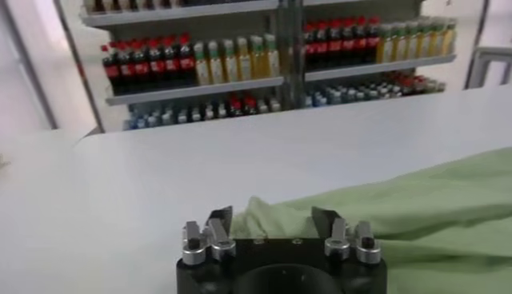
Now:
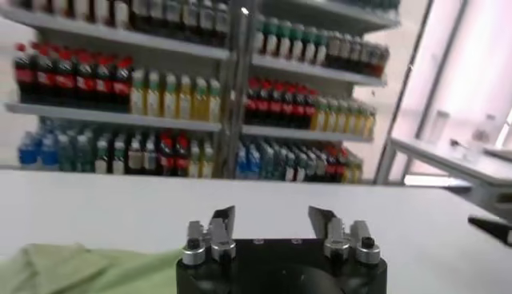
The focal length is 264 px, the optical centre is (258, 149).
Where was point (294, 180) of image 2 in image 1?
hidden
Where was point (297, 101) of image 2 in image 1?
[357, 35]
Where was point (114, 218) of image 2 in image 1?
[223, 148]
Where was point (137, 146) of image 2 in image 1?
[211, 114]
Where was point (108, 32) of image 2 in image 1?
[165, 13]
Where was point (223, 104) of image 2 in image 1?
[281, 55]
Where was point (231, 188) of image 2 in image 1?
[314, 116]
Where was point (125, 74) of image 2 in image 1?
[187, 49]
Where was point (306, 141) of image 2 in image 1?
[373, 75]
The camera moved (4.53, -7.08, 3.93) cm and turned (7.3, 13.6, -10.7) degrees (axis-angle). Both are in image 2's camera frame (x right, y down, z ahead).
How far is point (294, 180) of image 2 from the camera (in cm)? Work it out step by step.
In image 1: hidden, so can't triangulate
Estimated depth ≈ 158.6 cm
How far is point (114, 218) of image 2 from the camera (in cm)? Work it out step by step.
In image 1: (223, 148)
Lens distortion: small
With the camera's turn undone = (223, 148) rotated by (-7.3, -13.6, 10.7) degrees = (153, 170)
Shift in y = 170 − 218 = -48 px
Pixels from centre = 170 − 149 = 21 px
Depth = (focal length × move down − pixels from centre × move ahead) ÷ shift = (264 × (-7.08) − 21 × 3.93) ÷ (-48) = (-1869.12 − 82.53) ÷ (-48) = -1951.65 ÷ (-48) = 40.7 cm
